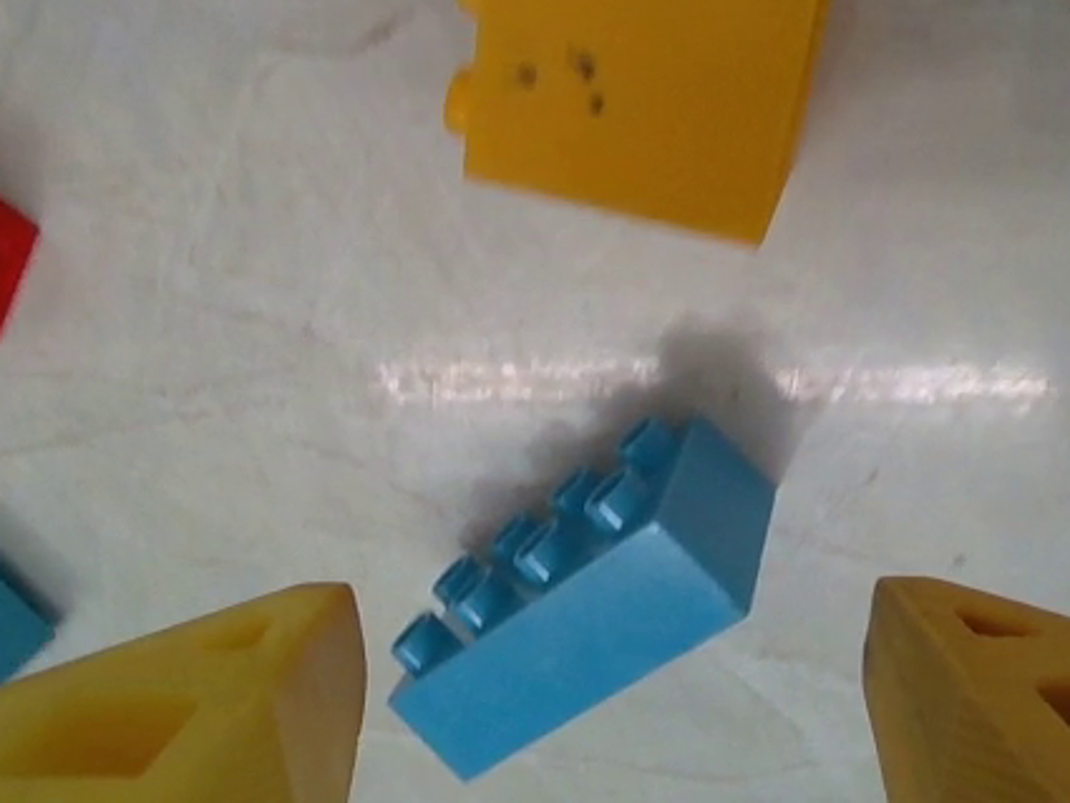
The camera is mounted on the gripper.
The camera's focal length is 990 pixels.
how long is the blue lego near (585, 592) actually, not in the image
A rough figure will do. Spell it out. seven centimetres
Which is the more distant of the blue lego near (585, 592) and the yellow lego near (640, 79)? the blue lego
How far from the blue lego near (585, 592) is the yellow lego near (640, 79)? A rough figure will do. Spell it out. seven centimetres
